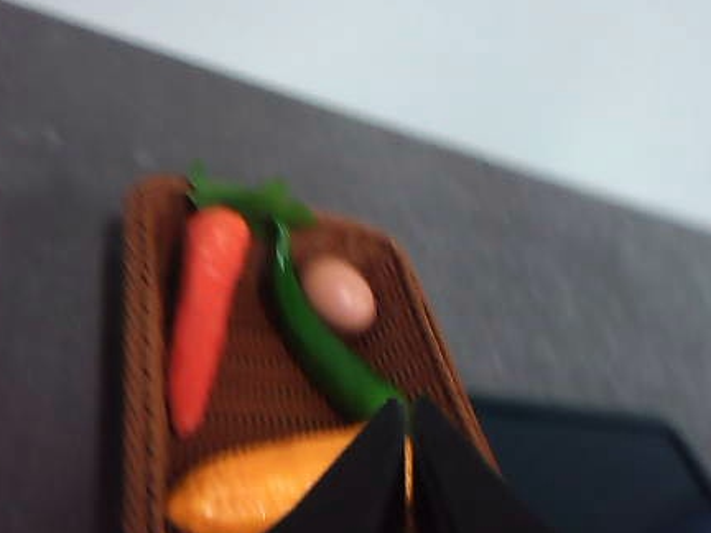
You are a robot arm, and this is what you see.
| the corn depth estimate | 33.8 centimetres |
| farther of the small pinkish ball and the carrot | the small pinkish ball |
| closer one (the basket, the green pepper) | the basket |
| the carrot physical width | 2.9 centimetres |
